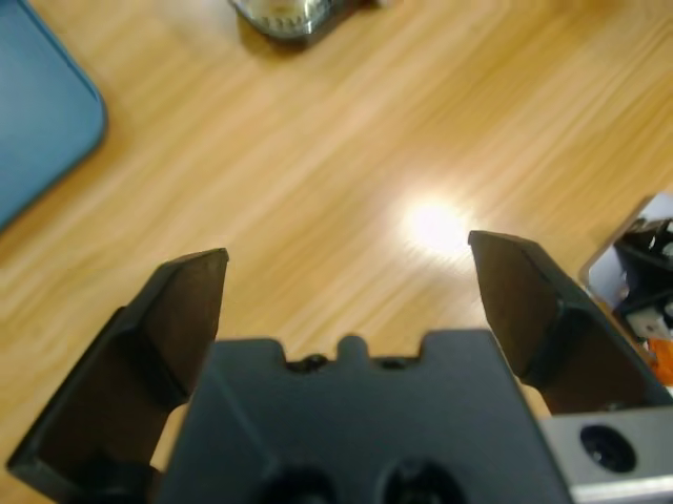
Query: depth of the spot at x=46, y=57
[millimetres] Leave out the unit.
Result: 229
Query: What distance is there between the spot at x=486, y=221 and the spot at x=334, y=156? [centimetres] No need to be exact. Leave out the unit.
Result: 14
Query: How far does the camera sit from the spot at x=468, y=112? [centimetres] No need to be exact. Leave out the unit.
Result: 26
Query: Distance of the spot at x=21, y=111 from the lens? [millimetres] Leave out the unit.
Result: 227
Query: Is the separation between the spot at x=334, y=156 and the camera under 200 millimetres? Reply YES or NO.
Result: NO.
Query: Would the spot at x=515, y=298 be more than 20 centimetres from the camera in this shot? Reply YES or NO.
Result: NO.
